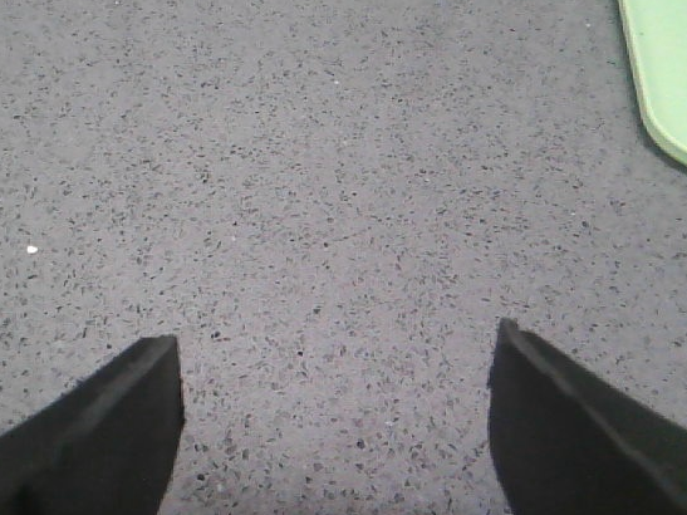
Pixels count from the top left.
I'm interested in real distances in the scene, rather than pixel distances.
Pixel <222, 79> and pixel <194, 103> are 2 cm apart.
Pixel <418, 217> and pixel <558, 367> are 19 cm apart.
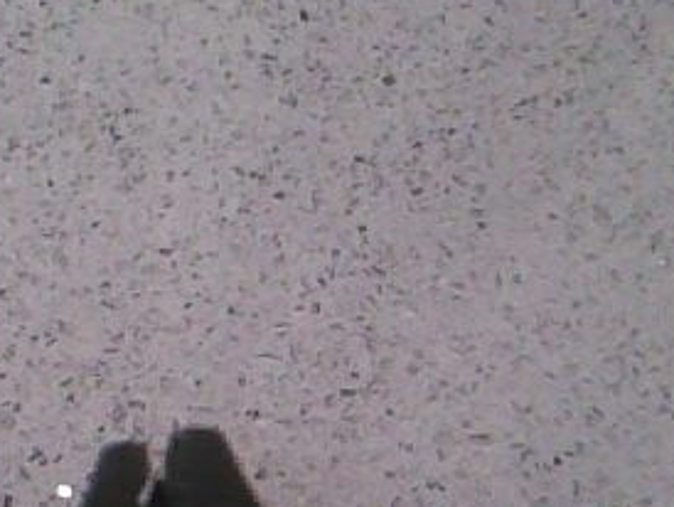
Pixel <525, 84> and pixel <141, 382> are 12 cm apart.
Pixel <254, 40> and pixel <242, 294> are 7 cm apart.
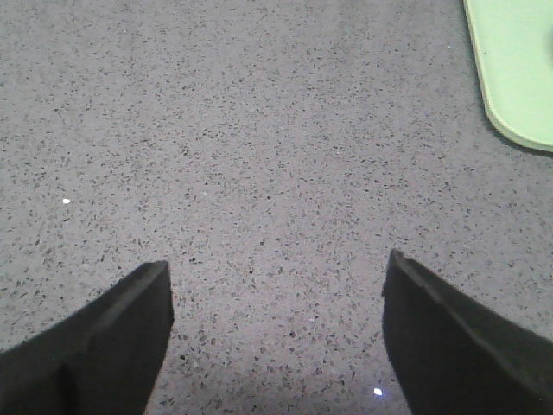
Pixel <144, 96> and pixel <82, 316> are 25 cm apart.
Pixel <303, 358> and pixel <330, 65> are 24 cm apart.
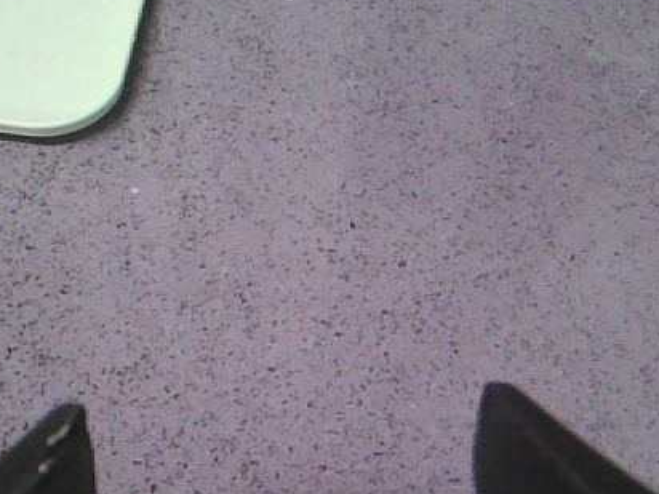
Pixel <579, 131> and pixel <563, 346> are 12 cm apart.
Pixel <146, 51> and pixel <426, 323> are 19 cm apart.
